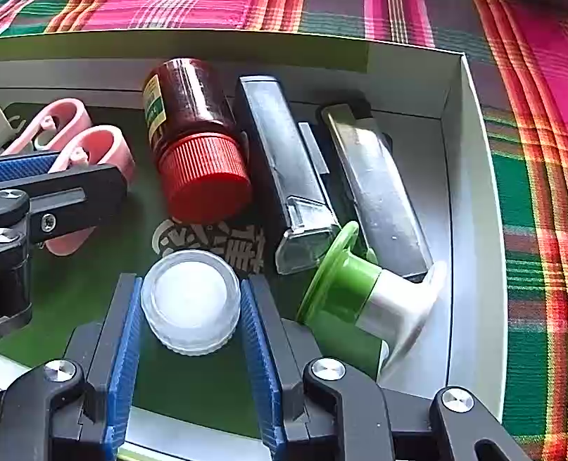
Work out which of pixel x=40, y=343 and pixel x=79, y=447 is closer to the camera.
Pixel x=79, y=447.
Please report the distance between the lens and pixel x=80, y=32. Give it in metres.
About 0.158 m.
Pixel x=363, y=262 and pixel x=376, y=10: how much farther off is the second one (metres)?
0.115 m, approximately.
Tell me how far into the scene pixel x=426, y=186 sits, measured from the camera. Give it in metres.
Estimated at 0.157 m.
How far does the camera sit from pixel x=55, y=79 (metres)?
I'd estimate 0.178 m.
